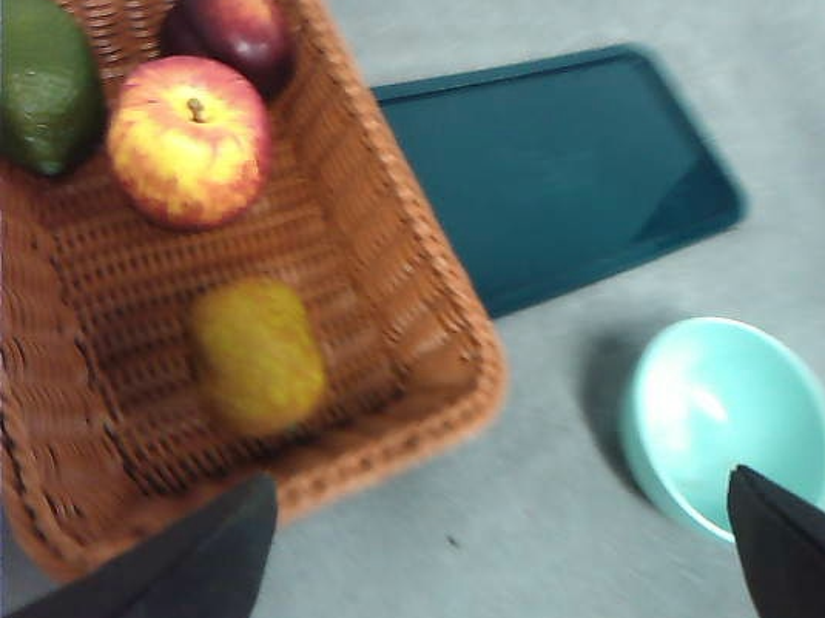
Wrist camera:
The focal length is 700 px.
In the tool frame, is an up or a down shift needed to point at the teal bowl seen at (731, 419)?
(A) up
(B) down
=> B
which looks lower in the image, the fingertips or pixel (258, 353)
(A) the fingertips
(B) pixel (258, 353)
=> A
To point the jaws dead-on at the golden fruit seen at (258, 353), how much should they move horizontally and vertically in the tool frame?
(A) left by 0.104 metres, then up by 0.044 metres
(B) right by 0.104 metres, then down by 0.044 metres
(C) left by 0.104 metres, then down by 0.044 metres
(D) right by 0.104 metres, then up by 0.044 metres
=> C
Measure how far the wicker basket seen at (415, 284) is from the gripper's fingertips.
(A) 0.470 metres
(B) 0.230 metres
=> B
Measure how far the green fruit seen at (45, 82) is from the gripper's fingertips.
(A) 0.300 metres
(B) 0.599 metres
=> A
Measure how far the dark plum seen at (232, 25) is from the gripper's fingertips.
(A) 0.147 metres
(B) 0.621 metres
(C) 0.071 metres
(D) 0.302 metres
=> D
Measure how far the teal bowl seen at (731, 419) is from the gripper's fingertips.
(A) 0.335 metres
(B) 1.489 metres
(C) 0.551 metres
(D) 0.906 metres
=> A
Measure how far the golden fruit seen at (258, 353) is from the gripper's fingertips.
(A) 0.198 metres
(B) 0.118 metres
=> A
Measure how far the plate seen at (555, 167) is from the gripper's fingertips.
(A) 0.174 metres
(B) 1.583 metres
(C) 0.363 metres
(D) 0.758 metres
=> C
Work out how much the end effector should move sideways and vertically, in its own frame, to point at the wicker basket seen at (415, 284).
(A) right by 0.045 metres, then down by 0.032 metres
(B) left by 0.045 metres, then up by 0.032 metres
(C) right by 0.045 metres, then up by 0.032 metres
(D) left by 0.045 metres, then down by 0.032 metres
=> D
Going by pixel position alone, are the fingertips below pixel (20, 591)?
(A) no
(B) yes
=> A
